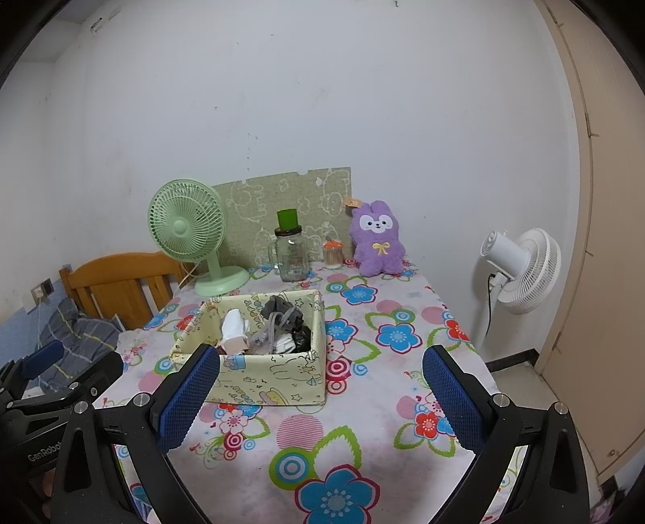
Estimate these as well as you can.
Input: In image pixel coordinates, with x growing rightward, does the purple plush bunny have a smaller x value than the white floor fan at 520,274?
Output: yes
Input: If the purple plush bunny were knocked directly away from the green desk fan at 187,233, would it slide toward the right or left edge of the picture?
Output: right
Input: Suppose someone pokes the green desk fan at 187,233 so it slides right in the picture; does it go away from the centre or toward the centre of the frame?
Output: toward the centre
